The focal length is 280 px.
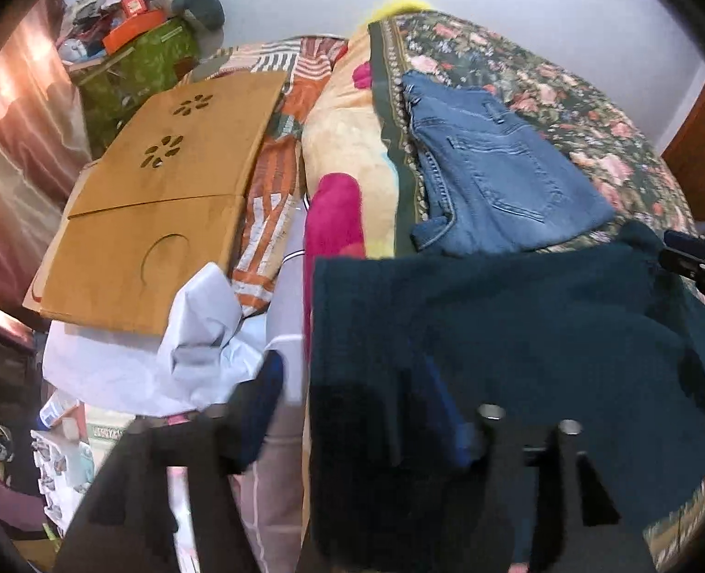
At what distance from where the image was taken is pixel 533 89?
1.143 ft

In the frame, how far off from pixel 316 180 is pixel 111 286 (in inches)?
9.97

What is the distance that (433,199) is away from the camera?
25.0 centimetres

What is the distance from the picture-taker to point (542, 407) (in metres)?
0.112

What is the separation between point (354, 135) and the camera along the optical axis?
0.286m

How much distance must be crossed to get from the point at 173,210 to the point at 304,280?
18.9 centimetres

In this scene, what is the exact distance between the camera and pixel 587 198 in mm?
225

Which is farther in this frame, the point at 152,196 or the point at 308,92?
the point at 308,92

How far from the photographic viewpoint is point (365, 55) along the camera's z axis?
38.9 centimetres

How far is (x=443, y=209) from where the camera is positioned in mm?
239

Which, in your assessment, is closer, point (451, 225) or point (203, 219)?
point (451, 225)

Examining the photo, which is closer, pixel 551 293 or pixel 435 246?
pixel 551 293

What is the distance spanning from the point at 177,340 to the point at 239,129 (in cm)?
29.8

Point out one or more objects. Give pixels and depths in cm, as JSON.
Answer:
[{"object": "wooden board", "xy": [167, 189], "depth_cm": 28.0}, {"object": "dark pants", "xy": [514, 318], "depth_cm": 13.5}, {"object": "white sheet", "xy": [135, 356], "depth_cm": 27.4}]

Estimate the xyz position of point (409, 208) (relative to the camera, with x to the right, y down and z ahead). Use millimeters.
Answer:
(52, -71, 246)

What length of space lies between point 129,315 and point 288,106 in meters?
0.487

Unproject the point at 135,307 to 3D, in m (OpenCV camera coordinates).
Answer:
(-0.216, 0.022, 0.223)

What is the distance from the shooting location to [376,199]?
0.748ft
